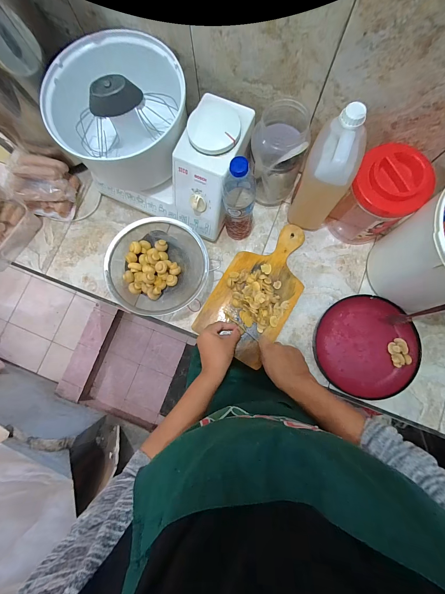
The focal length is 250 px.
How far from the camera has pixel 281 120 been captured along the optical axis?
0.503 m

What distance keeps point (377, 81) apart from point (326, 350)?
19.87 inches

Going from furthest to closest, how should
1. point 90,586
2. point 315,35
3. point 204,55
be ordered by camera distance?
point 204,55
point 315,35
point 90,586

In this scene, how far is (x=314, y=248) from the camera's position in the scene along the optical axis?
0.618m

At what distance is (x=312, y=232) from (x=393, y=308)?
10.08 inches

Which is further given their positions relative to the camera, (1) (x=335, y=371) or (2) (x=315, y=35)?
(1) (x=335, y=371)

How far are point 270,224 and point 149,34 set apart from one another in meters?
0.434

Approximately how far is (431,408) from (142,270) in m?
0.714

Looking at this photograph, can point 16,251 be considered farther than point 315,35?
Yes

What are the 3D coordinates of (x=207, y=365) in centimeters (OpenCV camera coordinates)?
(-2.8, 13.0, 46.5)

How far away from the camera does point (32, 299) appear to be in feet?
4.888

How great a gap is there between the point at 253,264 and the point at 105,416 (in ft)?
3.726

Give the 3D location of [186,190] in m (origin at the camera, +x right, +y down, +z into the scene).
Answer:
(-0.076, -0.225, 0.520)

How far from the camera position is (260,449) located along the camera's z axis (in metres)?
0.209

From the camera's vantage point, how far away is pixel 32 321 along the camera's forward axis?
58.03 inches

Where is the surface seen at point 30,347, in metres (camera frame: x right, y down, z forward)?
(-1.119, 0.294, 1.439)

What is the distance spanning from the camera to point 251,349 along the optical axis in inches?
22.55

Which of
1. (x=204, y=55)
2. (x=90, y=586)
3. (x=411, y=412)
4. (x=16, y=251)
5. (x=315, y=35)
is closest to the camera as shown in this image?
(x=90, y=586)

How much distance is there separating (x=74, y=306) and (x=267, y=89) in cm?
148.8

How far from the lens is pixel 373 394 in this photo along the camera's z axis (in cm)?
55.3

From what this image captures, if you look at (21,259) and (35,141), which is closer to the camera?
(35,141)

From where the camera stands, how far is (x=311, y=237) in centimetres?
61.8

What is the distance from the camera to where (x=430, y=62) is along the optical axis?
350 millimetres
